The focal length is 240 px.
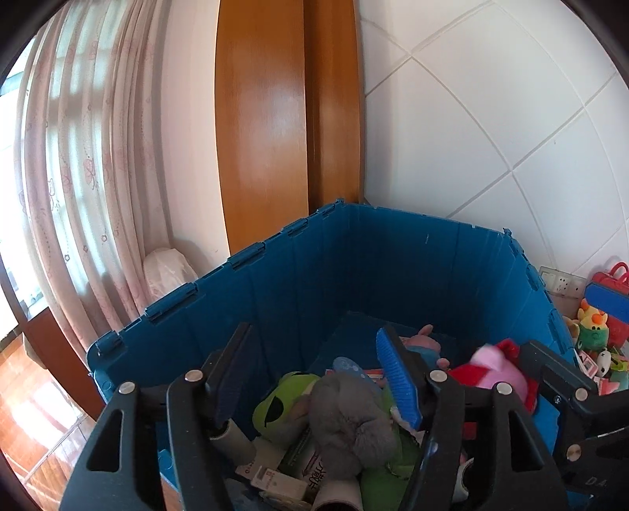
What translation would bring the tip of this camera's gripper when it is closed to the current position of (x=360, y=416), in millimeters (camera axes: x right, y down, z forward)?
(44, 105, 60)

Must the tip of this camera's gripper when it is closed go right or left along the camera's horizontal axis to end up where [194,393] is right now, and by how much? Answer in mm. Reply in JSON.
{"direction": "left", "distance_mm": 40}

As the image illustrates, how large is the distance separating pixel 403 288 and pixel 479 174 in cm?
37.8

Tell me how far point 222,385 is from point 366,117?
688 mm

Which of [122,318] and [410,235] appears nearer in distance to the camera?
[410,235]

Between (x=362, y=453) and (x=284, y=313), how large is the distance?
24.7 centimetres

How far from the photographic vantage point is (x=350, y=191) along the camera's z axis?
0.579 m

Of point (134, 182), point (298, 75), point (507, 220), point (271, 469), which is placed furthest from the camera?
point (134, 182)

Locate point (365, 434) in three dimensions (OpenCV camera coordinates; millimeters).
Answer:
(48, 154, 179)

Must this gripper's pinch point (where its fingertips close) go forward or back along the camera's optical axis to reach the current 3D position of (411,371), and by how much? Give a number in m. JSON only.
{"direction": "back", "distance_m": 0.051}

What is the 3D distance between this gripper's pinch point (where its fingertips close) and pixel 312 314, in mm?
342

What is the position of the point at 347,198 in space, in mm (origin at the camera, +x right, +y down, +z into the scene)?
(86, -169, 590)

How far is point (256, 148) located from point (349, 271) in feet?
1.321

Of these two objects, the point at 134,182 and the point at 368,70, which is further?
the point at 134,182

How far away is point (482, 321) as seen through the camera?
0.389 metres

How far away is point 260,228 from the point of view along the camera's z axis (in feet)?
2.256

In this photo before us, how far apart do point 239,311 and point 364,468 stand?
23.4 cm

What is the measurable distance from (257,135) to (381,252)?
434 millimetres

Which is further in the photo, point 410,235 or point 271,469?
point 410,235

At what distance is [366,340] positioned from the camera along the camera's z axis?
55.5 centimetres

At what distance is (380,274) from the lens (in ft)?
1.875

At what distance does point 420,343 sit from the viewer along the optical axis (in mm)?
414

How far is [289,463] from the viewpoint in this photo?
0.217 metres

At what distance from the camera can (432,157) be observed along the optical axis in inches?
21.33

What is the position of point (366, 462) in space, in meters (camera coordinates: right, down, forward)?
(0.052, 0.190, 0.173)

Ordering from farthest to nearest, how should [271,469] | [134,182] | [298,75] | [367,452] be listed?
[134,182] > [298,75] > [271,469] > [367,452]

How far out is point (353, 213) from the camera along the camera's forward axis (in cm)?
54.8
